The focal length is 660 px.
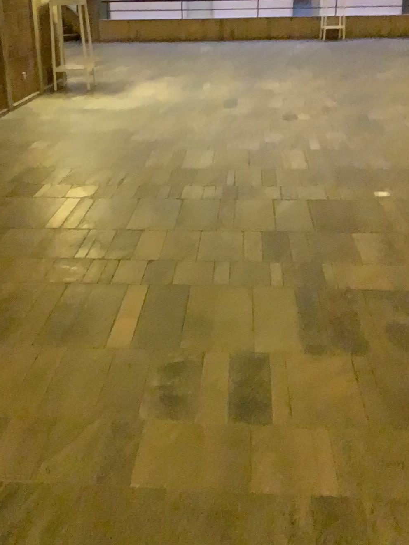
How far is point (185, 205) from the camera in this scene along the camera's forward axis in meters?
4.28

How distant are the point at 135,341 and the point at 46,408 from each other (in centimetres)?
53

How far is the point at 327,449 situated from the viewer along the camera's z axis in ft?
6.98

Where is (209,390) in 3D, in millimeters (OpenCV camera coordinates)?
(20, 426, 2419)

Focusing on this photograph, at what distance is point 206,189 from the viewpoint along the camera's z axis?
4563mm

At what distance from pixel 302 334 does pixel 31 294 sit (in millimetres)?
1288

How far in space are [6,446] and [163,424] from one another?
0.51 metres

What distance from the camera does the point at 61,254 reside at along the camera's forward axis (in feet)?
11.6

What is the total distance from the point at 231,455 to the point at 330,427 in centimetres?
36

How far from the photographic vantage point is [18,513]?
1873 mm

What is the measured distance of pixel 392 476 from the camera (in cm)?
201

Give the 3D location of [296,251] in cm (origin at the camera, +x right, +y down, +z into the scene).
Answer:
(50, -11, 356)

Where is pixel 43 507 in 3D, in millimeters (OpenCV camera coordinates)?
(-456, 663, 1894)

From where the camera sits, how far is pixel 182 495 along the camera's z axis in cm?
194

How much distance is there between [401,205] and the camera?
4.24 meters

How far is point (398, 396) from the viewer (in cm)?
238

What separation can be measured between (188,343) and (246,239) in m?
1.16
